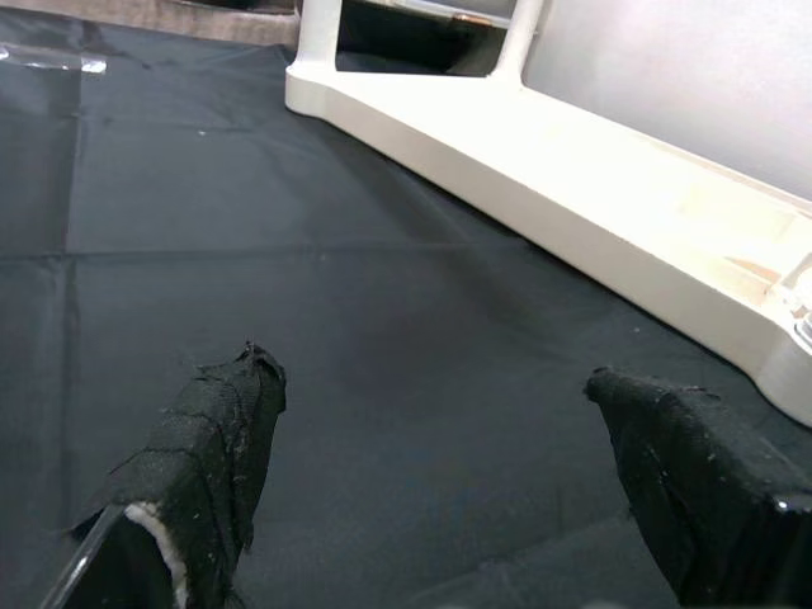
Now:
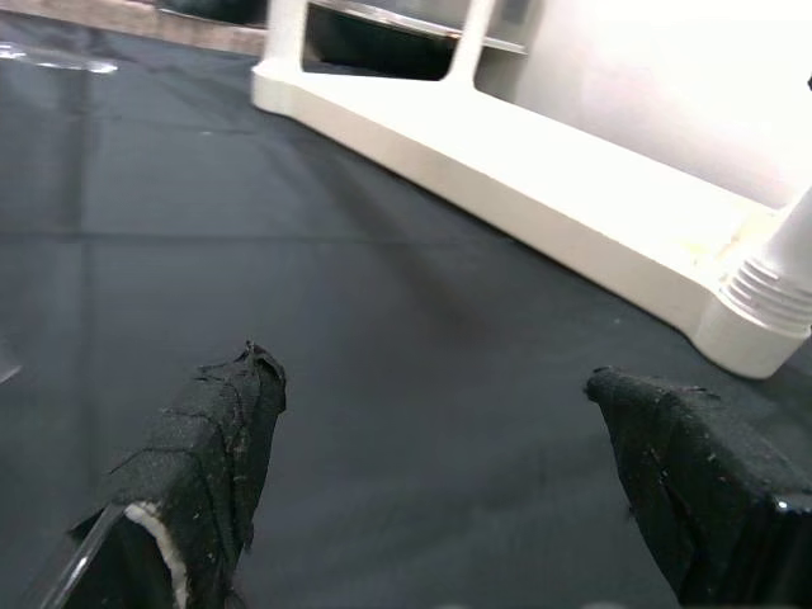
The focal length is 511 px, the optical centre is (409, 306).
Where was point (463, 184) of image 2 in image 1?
[480, 183]
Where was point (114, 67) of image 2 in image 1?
[105, 65]
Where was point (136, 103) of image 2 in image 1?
[130, 103]
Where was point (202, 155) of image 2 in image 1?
[200, 159]
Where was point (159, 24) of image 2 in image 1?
[157, 13]
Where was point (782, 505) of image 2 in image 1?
on the gripper
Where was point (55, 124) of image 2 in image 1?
[43, 131]
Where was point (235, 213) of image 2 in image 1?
[235, 226]
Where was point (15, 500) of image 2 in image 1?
out of view
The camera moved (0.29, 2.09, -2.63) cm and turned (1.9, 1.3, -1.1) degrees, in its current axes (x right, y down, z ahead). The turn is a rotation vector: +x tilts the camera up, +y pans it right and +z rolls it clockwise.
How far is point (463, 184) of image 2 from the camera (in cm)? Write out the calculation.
Match in image 1: (480, 183)
Lens distortion: small
With the camera's turn undone = (480, 183) rotated by (-1.9, -1.3, 1.1) degrees = (470, 202)
Disparity in y = 202 - 184 = 18 px
Pixels from centre = 202 - 306 = -104 px
Depth = (focal length * move down - pixels from centre * move ahead) / disparity = (511 * 2.09 - (-104) * (-2.63)) / 18 = (1067.99 - 273.52) / 18 = 794.47 / 18 = 44.1 cm
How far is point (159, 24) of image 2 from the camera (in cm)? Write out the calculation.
Match in image 1: (157, 13)
Lens distortion: small
With the camera's turn undone = (157, 13) rotated by (-1.9, -1.3, 1.1) degrees = (153, 27)
Disparity in x = 153 - 159 = -6 px, too small to triangulate
Estimated depth ≈ 94.4 cm
